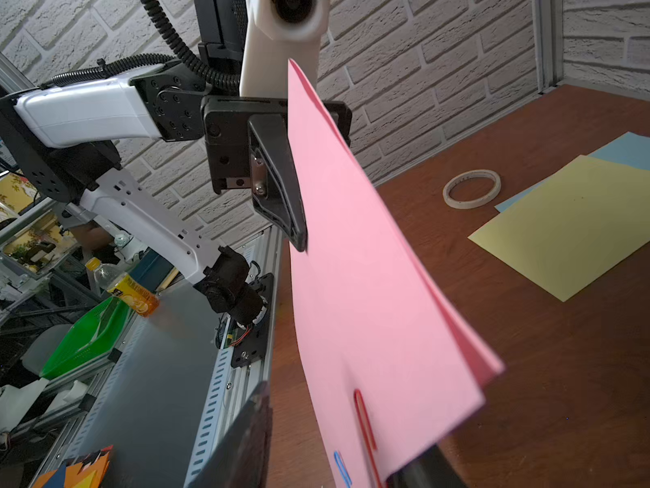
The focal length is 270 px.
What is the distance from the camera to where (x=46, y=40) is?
0.543m

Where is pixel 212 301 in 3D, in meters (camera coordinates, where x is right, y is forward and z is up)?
(-0.200, 0.491, -0.094)

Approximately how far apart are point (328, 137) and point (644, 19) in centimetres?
66.5

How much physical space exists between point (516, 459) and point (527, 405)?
0.147 feet

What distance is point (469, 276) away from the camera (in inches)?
14.78

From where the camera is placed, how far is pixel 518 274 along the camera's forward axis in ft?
1.126

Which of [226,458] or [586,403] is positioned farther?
[586,403]

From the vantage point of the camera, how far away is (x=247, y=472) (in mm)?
68

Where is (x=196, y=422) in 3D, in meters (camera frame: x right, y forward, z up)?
(-0.212, 0.456, -0.273)

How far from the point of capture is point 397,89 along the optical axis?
621mm

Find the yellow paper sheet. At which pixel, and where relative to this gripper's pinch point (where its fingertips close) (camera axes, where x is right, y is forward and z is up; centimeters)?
(592, 223), offset (33.2, 24.1, 7.3)

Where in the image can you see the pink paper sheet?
(373, 295)

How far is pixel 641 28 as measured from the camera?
42.3cm

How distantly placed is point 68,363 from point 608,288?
1.432 meters

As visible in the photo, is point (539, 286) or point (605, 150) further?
point (605, 150)

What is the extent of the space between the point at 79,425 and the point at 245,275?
53.1cm

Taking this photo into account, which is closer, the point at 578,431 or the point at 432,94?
the point at 578,431

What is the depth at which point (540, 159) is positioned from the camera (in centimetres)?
44.8

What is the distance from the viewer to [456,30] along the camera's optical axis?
56.8 cm
